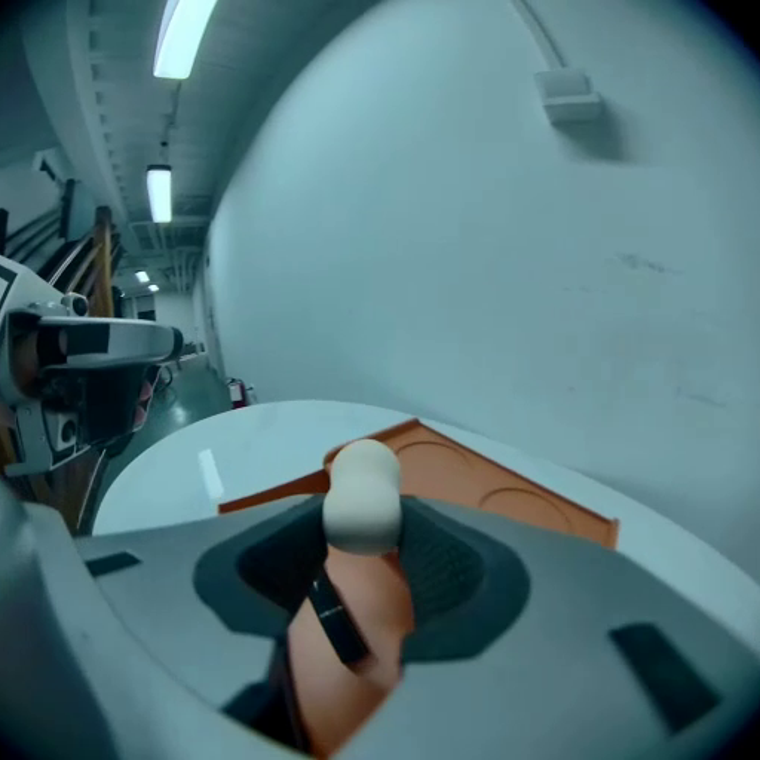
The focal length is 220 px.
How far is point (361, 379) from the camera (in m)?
0.611
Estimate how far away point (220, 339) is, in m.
2.272
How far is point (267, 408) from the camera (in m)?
0.504
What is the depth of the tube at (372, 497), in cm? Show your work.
Physical span ~ 3.5 cm
Edges: (325, 497), (400, 497)
Span in pixels = 400 - 325 = 75 px
Depth = focal length * physical span / span in pixels = 220 * 3.5 / 75 = 10.3 cm
